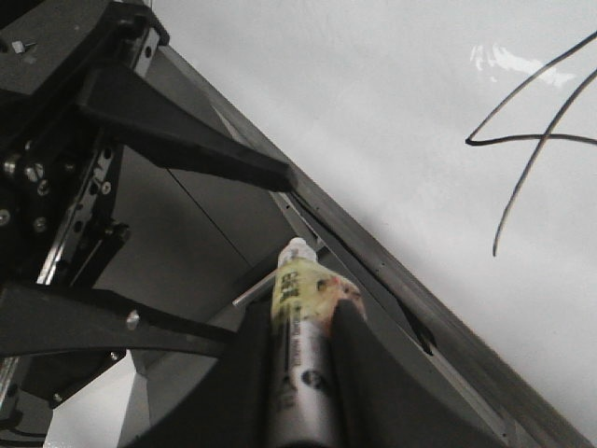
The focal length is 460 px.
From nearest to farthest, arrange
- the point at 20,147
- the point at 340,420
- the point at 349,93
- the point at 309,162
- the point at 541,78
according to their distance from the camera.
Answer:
the point at 340,420 < the point at 20,147 < the point at 541,78 < the point at 349,93 < the point at 309,162

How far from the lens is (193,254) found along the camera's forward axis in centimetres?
121.4

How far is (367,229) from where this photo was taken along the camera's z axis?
337mm

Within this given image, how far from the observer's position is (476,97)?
0.823 feet

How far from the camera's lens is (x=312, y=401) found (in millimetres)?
82

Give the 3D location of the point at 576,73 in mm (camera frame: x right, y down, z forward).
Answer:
(123, -63, 206)

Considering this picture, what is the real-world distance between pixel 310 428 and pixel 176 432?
0.024 m

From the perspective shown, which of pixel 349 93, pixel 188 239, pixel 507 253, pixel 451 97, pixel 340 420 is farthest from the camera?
pixel 188 239

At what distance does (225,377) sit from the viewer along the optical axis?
0.260 feet

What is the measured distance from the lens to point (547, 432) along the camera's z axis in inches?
8.77

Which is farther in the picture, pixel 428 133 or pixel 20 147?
pixel 428 133

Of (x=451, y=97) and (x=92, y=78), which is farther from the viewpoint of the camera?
(x=451, y=97)

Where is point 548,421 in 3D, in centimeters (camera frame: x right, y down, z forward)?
(12.0, 10.1, 22.4)

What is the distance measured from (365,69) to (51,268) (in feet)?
0.813

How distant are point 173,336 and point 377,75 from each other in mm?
229

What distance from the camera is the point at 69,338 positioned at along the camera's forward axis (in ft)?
0.476

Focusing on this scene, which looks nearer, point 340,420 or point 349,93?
point 340,420

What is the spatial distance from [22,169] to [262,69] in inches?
13.77

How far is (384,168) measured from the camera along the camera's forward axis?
1.041 feet

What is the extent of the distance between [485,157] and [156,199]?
92.3 cm

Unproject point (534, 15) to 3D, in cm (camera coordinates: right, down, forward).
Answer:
(11.0, -9.5, 21.9)

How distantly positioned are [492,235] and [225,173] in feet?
0.504

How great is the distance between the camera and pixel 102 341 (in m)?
0.148
